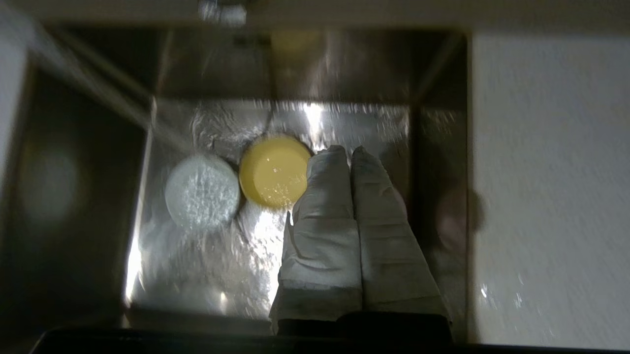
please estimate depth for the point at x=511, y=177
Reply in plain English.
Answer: The distance from the camera to the point at x=511, y=177 is 0.326 m.
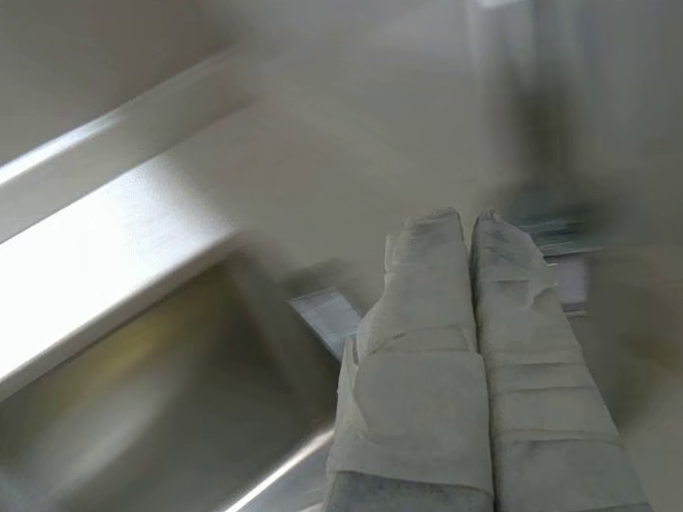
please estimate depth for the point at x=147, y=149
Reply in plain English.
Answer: The distance from the camera to the point at x=147, y=149 is 0.615 m.
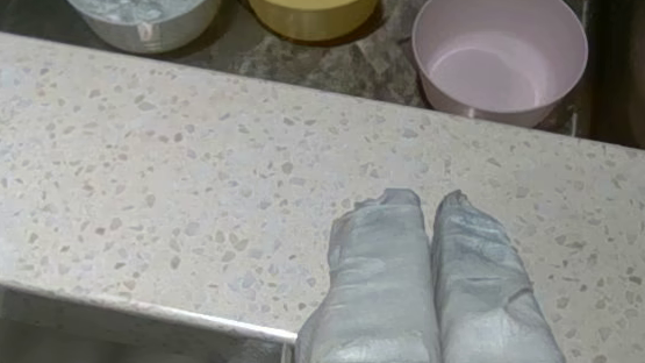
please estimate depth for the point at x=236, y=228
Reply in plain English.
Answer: The distance from the camera to the point at x=236, y=228 is 0.259 m.
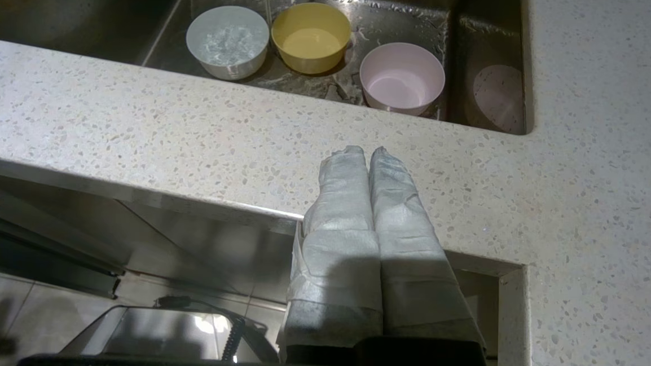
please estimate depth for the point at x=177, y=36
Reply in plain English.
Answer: The distance from the camera to the point at x=177, y=36 is 0.611 m.
